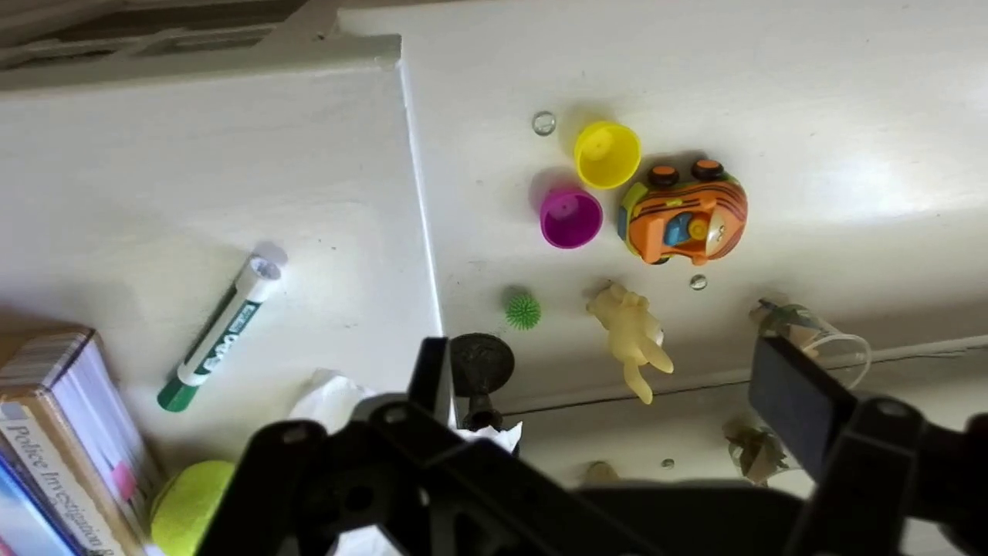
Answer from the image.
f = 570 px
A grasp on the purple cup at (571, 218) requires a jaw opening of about 6.0 centimetres.
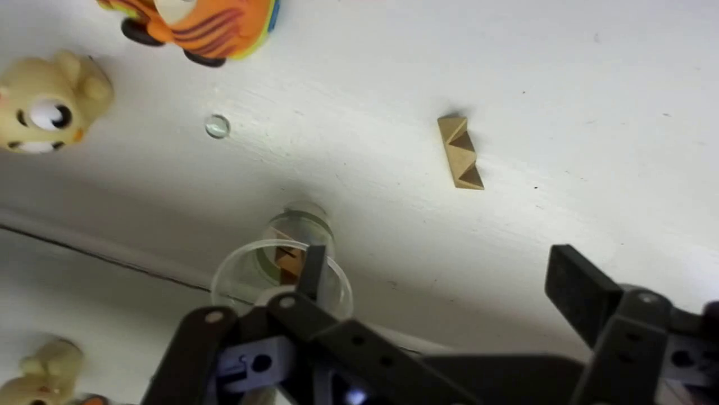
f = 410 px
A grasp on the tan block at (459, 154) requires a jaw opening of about 2.3 centimetres.
